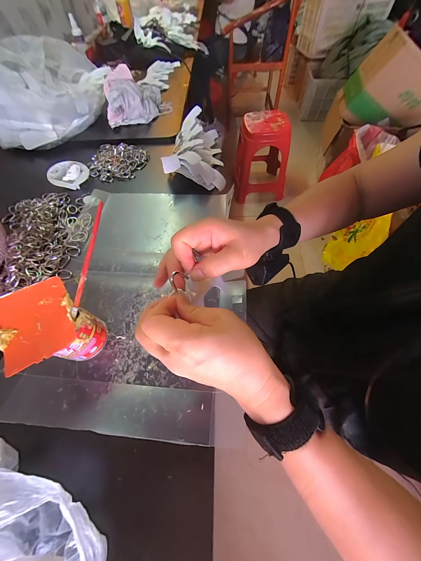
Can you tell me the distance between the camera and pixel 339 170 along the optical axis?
1.213 meters

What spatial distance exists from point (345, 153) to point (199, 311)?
148.8 cm

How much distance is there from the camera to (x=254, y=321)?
0.438m

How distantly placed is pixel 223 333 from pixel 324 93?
2.902 metres

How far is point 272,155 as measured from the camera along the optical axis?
1.529 meters

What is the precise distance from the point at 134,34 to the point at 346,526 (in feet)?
4.676

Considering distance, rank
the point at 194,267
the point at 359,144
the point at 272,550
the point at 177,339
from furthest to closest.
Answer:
the point at 359,144 → the point at 272,550 → the point at 194,267 → the point at 177,339

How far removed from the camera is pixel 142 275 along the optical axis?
362 mm

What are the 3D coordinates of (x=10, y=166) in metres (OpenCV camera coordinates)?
(-0.662, -0.379, 0.681)

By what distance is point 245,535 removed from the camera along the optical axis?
2.236 ft

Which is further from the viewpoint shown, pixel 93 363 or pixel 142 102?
pixel 142 102

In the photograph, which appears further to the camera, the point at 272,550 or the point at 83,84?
the point at 272,550

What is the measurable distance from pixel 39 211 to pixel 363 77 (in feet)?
5.579

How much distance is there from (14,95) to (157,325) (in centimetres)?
71.8

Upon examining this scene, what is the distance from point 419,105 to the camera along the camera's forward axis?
116.8 centimetres

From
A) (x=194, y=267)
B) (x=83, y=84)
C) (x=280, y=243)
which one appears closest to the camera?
(x=194, y=267)

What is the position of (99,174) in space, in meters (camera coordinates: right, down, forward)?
(-0.276, -0.263, 0.510)

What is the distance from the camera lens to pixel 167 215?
1.428 feet

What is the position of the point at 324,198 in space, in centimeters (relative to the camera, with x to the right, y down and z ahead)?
(14.7, -10.5, 26.4)

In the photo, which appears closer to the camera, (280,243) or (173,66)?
(280,243)

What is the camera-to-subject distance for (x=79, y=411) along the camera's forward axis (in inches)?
10.17

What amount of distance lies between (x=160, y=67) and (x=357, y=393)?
3.943 ft

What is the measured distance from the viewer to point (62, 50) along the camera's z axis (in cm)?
57.9
